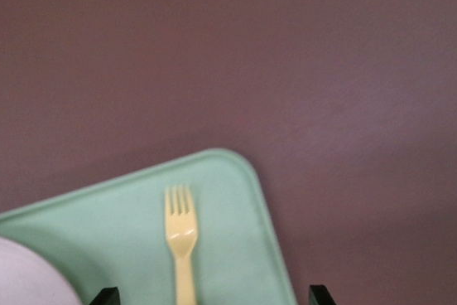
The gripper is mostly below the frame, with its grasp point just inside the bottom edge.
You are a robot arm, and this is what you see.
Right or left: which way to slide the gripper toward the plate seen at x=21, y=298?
The lateral correction needed for the plate seen at x=21, y=298 is to the left.
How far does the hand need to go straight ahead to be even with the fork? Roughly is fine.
Ignoring sideways offset, the fork is ahead of the fingertips along the tool axis by 10 cm.
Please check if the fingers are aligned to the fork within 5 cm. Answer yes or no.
Yes.
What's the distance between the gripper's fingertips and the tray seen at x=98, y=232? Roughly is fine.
The Euclidean distance from the gripper fingertips to the tray is 14 cm.
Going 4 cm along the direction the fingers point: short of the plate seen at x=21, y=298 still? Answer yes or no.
Yes.
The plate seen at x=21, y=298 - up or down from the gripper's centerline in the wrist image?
To point right at the plate seen at x=21, y=298, the image-frame shift for the gripper is down.
